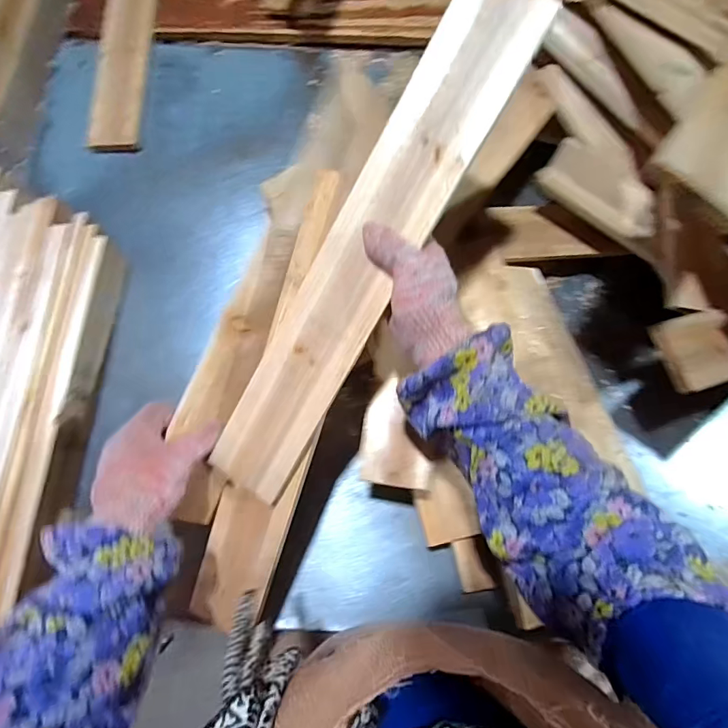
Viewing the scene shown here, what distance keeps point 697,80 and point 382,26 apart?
51.0 cm

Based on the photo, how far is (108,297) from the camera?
1.967 ft

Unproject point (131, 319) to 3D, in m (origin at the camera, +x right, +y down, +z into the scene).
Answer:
(-0.345, -0.066, 0.626)

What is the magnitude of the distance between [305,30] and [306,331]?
2.126 ft

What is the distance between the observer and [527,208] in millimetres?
615

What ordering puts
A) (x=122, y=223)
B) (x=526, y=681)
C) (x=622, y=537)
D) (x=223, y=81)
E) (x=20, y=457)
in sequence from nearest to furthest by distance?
(x=526, y=681)
(x=622, y=537)
(x=20, y=457)
(x=122, y=223)
(x=223, y=81)

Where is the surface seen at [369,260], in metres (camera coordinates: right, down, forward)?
(0.004, -0.092, 0.381)

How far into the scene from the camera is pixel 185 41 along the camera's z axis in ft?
2.360

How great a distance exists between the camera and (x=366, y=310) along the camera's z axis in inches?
15.29

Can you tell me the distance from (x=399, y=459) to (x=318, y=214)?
274mm

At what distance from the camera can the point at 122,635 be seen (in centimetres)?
32.6

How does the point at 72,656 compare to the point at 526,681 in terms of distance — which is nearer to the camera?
the point at 526,681

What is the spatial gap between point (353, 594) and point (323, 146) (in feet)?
1.815

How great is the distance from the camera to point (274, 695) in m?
0.251

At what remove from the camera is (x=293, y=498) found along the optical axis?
0.445m

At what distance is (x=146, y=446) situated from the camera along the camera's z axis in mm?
390

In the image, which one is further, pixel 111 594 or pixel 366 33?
pixel 366 33

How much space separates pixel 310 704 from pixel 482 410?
0.710 ft

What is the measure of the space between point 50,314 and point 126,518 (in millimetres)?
347

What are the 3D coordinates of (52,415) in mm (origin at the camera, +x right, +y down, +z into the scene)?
(-388, 63, 525)

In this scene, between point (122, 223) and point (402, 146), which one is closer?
point (402, 146)

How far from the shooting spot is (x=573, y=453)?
0.339m

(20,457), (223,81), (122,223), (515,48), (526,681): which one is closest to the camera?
(526,681)
